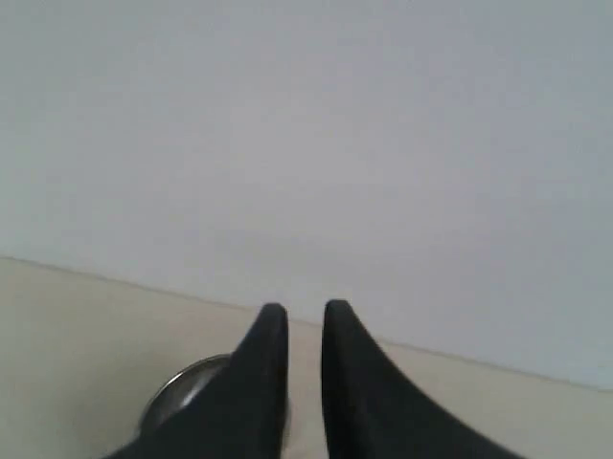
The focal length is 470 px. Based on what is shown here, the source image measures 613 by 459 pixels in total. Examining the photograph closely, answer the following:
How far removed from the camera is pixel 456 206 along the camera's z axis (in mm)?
408

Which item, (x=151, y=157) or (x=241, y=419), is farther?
(x=151, y=157)

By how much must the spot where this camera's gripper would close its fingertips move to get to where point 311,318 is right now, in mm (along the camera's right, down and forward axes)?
(8, 98, 444)

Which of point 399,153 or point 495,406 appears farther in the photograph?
point 495,406

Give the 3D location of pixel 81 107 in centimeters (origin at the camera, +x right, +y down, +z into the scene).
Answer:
(-24.4, -11.2, 51.9)

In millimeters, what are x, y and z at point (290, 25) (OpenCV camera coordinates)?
(-12, -147, 376)

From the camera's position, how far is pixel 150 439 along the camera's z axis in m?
0.062

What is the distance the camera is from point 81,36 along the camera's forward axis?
0.465m

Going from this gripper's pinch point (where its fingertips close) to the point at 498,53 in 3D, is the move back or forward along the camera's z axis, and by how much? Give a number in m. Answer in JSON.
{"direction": "forward", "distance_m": 0.210}

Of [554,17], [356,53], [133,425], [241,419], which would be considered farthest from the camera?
[133,425]

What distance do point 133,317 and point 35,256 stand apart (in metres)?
0.204

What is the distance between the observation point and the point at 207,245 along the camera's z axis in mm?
564

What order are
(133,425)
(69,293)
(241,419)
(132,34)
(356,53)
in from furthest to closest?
(69,293), (133,425), (132,34), (356,53), (241,419)

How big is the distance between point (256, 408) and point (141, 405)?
20.35 inches

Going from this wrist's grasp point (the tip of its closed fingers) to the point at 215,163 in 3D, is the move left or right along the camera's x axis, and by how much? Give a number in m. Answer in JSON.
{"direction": "left", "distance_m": 0.092}

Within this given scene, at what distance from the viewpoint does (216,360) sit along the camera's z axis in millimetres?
486

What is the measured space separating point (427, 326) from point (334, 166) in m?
0.203

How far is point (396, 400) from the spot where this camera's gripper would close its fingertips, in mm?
48

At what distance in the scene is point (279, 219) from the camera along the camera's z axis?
496mm

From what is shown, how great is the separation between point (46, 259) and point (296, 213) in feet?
1.493

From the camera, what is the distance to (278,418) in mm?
79

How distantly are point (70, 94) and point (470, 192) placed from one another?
424 mm

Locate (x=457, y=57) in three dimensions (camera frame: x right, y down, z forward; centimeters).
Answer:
(10.9, -11.0, 34.2)

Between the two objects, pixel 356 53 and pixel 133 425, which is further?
pixel 133 425

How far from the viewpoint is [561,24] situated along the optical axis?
30.8cm

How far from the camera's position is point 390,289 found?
1.609 feet

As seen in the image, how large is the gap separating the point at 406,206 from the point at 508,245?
3.62 inches
